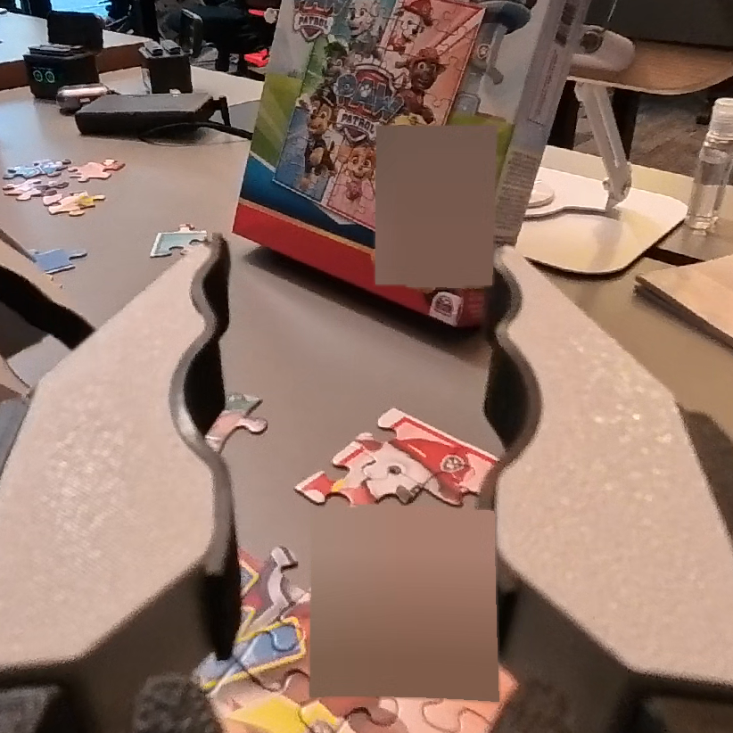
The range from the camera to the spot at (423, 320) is 40.0 centimeters.
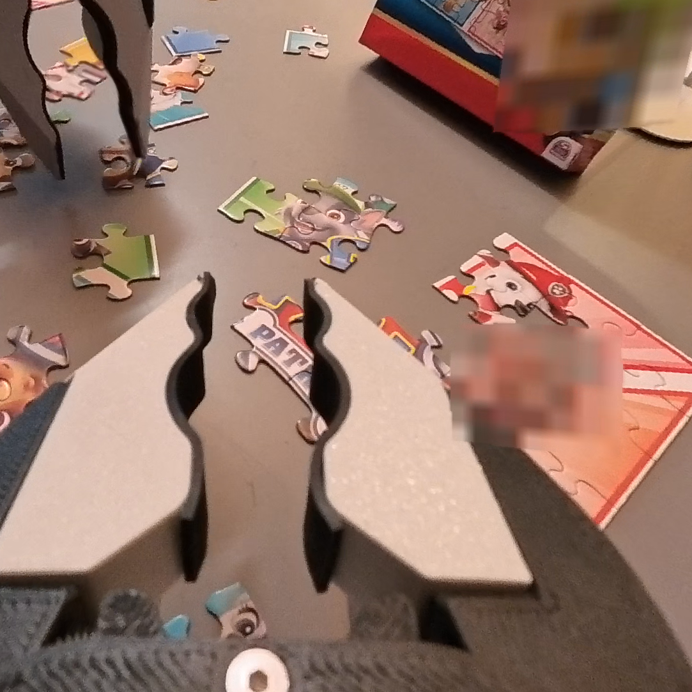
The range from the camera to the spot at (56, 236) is 23.4 centimeters.
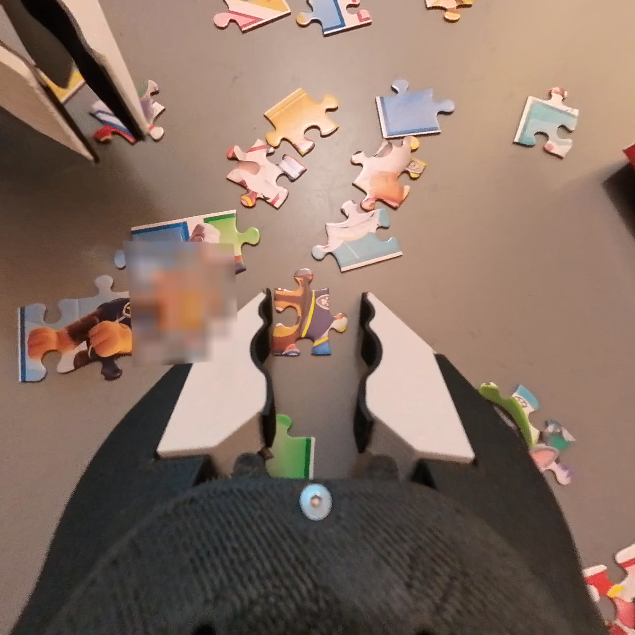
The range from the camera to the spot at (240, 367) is 8.5 centimeters.
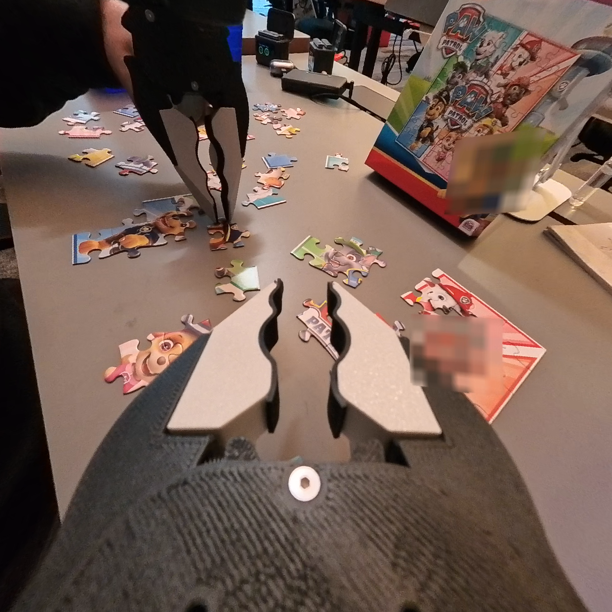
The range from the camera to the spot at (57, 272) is 22.7 centimeters.
